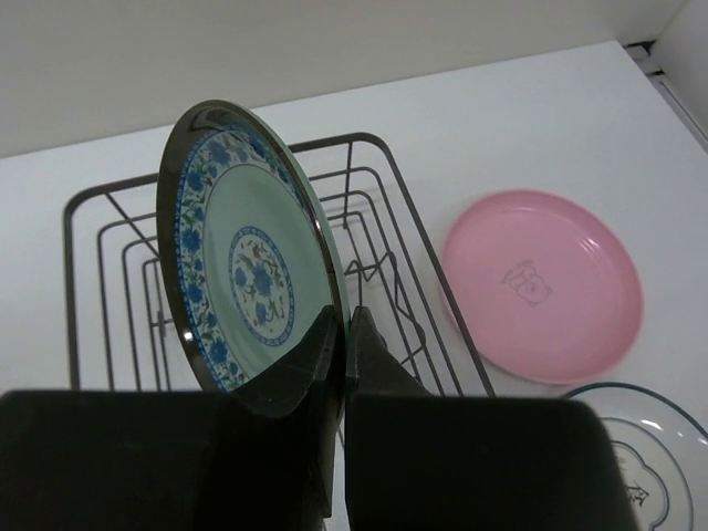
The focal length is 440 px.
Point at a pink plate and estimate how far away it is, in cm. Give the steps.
Position in the image: (544, 282)
Edge pixels: (505, 191), (586, 378)
Apparent size = sqrt((586 - 505)^2 + (378 - 191)^2) = 204 px
True size ≈ 19.9 cm
Distance from the camera = focal length * true size / apparent size = 440 * 19.9 / 204 = 42.9 cm
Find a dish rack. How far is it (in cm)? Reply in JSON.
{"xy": [124, 342], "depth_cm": 38.4}
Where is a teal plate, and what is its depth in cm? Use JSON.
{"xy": [249, 259], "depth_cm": 19.0}
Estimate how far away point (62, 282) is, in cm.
40.3
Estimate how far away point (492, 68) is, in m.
0.563
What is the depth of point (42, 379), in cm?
36.6
